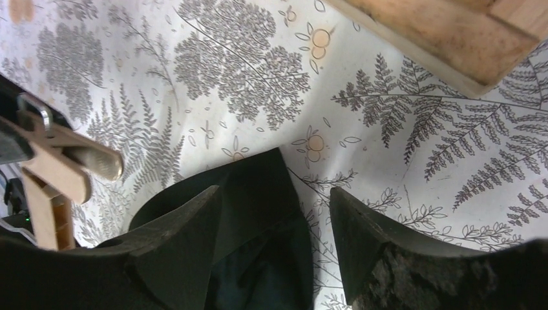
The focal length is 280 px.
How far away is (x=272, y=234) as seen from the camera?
0.18 metres

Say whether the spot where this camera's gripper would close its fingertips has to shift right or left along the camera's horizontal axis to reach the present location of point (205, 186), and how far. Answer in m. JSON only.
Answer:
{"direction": "left", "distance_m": 0.050}

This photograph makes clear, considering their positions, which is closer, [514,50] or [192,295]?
[514,50]

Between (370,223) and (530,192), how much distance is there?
0.08m

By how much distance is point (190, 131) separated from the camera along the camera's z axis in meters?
0.22

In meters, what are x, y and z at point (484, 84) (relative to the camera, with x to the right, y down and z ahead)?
(0.061, -0.022, 0.081)

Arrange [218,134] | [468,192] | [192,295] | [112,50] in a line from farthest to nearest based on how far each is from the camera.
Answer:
[112,50] > [218,134] > [468,192] > [192,295]

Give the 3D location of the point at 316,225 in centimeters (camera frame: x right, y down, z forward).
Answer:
(2.5, 4.2, 17.5)

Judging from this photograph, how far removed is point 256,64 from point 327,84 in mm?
51

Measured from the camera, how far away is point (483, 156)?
126 mm

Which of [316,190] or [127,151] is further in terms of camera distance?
[127,151]

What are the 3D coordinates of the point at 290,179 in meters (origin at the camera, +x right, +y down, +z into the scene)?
(0.009, 0.014, 0.180)

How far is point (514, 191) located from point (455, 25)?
8.5 cm

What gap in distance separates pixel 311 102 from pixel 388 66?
0.05m

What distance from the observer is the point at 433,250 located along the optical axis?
6.5cm

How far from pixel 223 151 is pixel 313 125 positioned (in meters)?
0.07

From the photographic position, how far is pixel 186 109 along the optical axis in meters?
0.22

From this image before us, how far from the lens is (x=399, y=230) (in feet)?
0.28

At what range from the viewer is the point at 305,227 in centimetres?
17.7

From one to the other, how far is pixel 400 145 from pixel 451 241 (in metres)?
0.05

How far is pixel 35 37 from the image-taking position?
349mm

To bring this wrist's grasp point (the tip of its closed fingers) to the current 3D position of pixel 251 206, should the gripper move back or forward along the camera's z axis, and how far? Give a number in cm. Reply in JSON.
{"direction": "forward", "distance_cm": 3.2}

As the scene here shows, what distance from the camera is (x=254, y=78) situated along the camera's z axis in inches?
7.31

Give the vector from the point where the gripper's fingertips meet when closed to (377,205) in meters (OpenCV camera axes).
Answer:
(0.056, 0.008, 0.004)

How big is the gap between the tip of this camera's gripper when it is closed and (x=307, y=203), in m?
0.04

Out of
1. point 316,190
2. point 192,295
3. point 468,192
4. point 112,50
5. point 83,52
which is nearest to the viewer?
point 192,295
